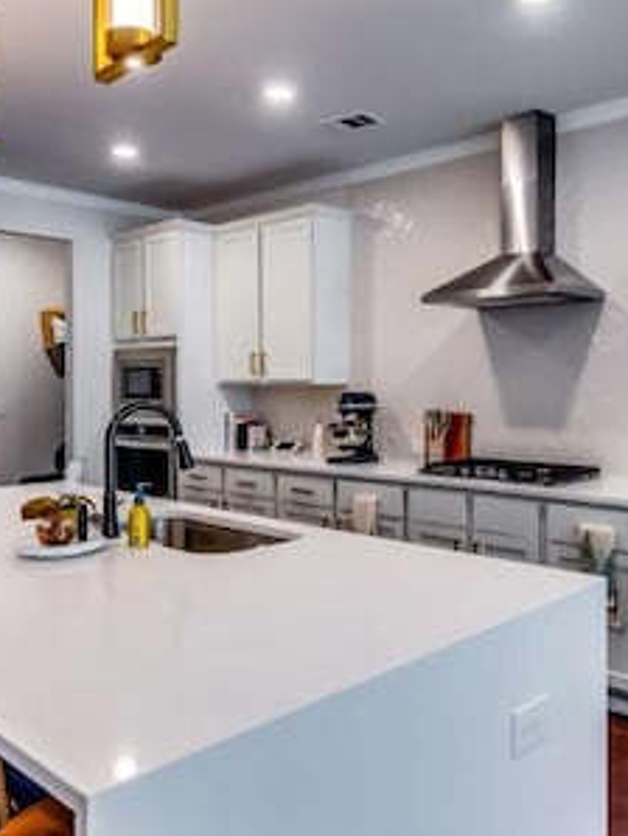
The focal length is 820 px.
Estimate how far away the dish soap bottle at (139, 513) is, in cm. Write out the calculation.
Opposite edges: (139, 485), (139, 549)
Real size ~ 17.9 cm
Size in the image = 549 - 485 = 64 px
Depth = focal length * real size / size in the image = 820 * 17.9 / 64 = 229.3 cm
